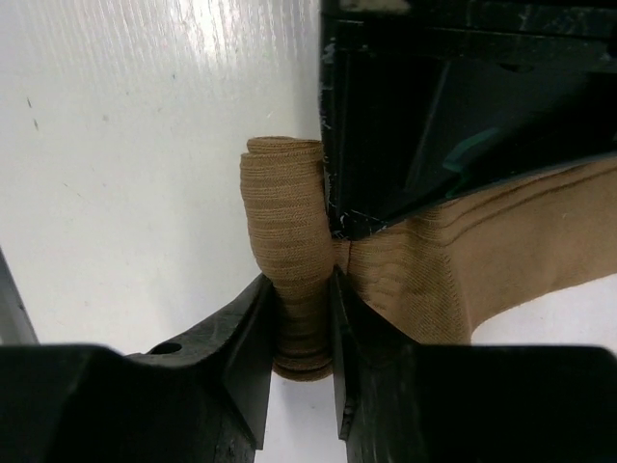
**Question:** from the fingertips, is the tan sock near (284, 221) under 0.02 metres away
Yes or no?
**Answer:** No.

